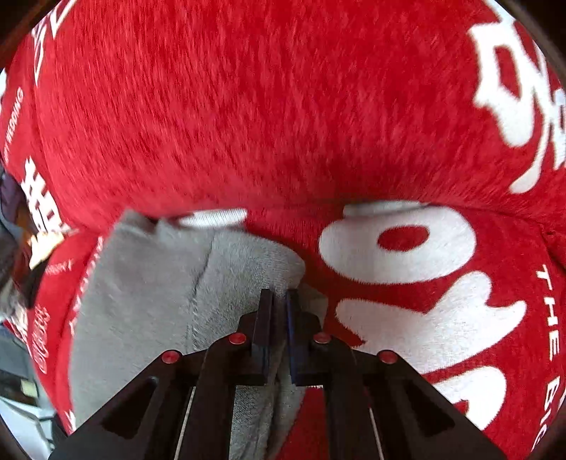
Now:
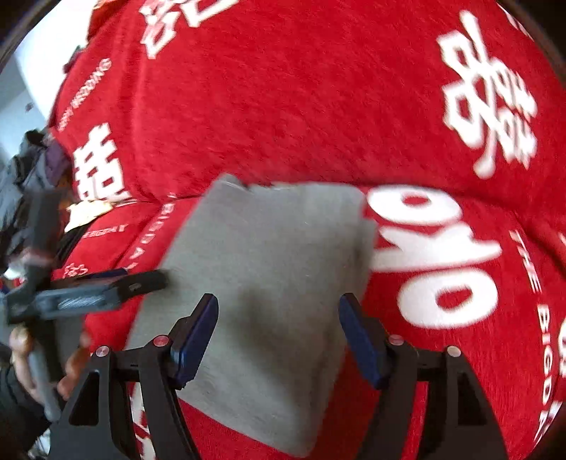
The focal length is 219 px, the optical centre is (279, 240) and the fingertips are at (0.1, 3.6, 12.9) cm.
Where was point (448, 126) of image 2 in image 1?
[481, 104]
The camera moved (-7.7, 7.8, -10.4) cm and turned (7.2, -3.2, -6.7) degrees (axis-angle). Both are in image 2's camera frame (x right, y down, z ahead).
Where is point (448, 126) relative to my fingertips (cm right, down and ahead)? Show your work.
In image 1: (481, 104)
Lens distortion: too large to triangulate
Depth ~ 16.2 cm
Right of the camera ~ 18.8 cm
Down from the camera ~ -12.6 cm
From the fingertips = (right, down, depth) - fingertips = (18.8, -12.6, 16.2) - (0.1, 3.6, 12.9) = (18.7, -16.2, 3.3) cm
Is that point where the fingertips would close? no
